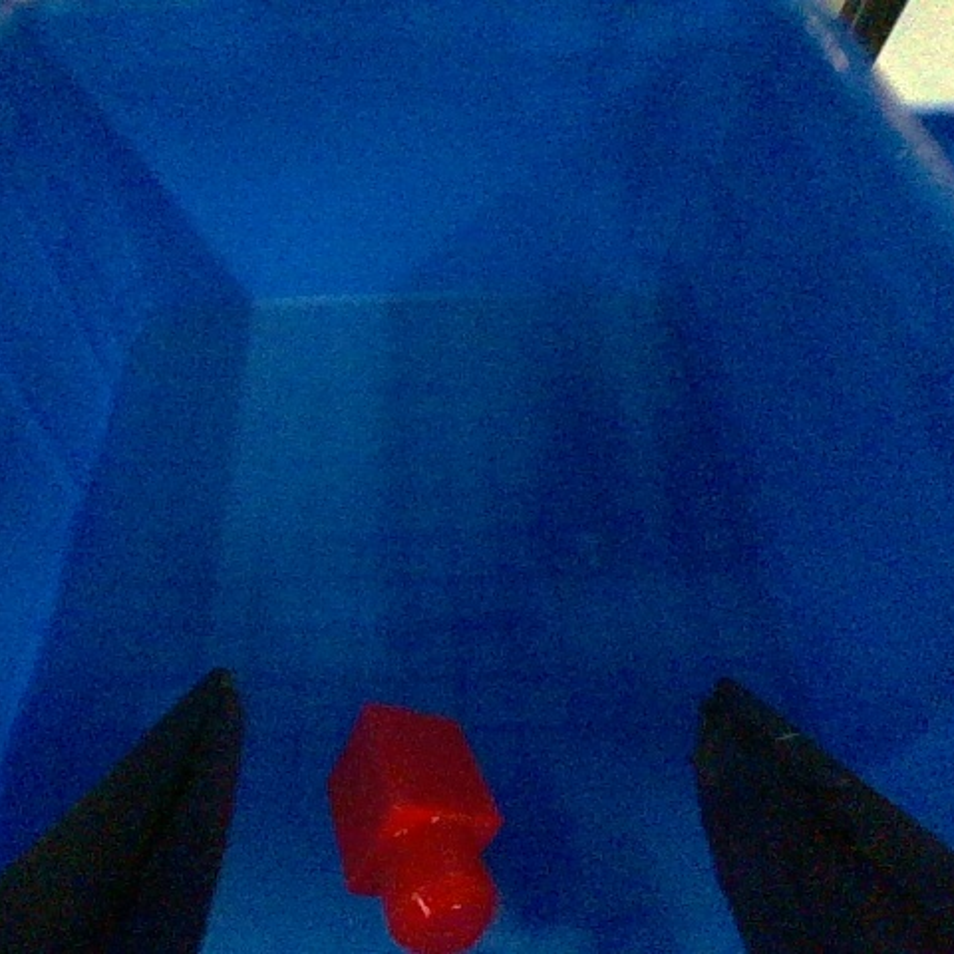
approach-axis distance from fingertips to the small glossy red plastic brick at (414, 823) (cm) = 6.5
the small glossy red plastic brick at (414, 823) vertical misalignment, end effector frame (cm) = down by 11.3
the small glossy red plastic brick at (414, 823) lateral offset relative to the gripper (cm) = left by 0.4
